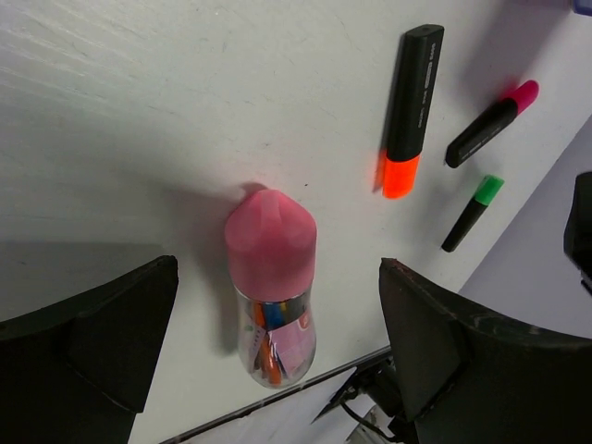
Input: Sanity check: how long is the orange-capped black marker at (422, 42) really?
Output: 10.5cm
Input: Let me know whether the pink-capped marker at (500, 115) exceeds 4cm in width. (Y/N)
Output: N
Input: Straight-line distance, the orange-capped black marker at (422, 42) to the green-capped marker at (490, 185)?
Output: 29.0cm
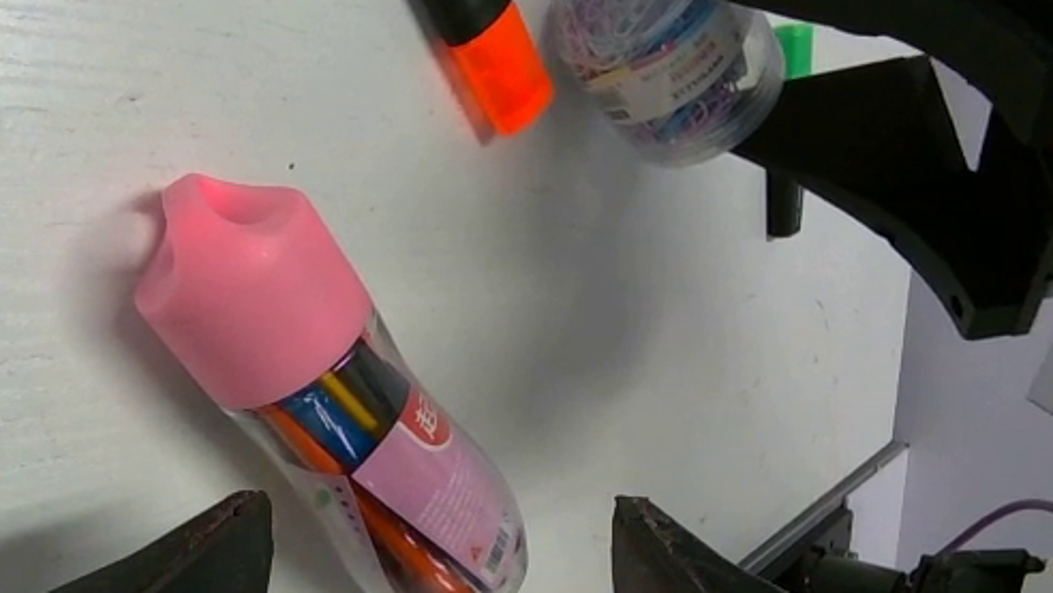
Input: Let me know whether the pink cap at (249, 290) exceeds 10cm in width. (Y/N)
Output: N
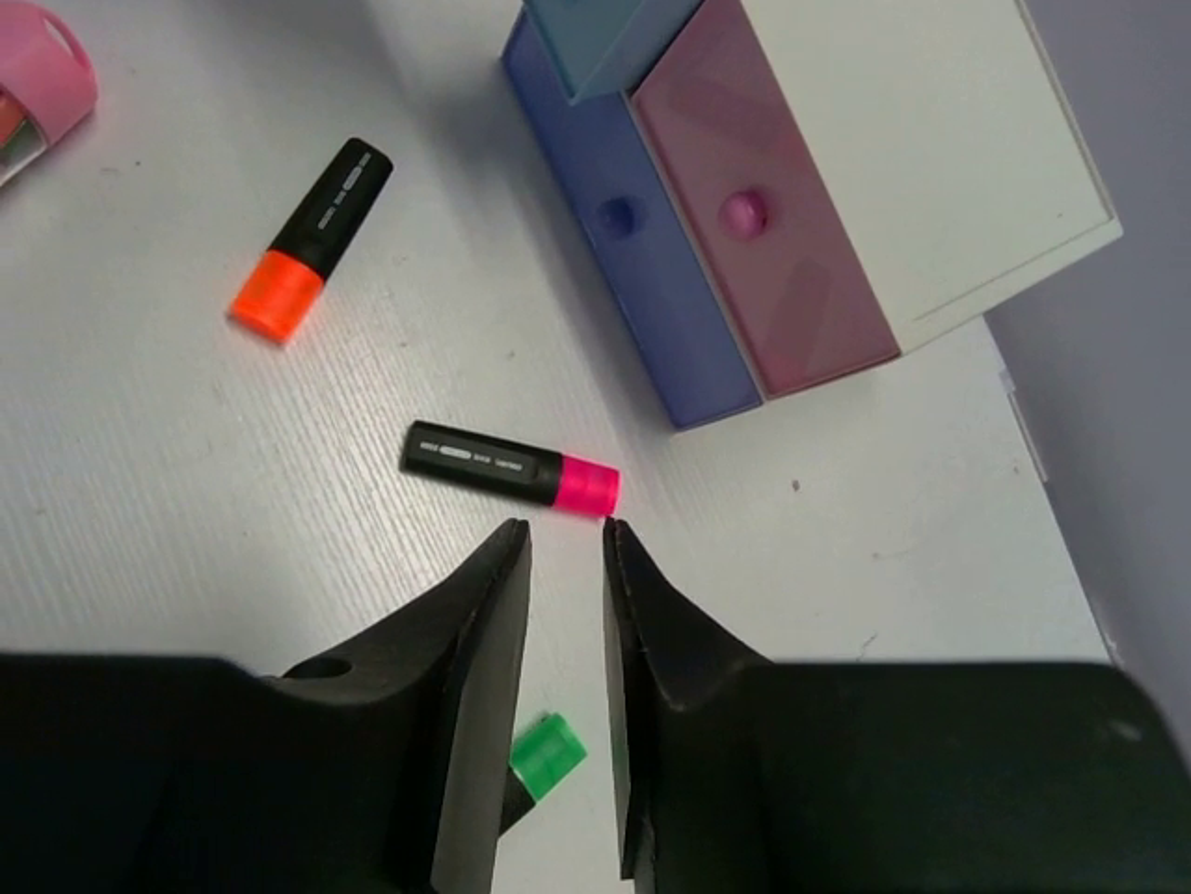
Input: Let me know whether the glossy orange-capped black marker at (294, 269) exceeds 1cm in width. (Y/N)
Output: Y
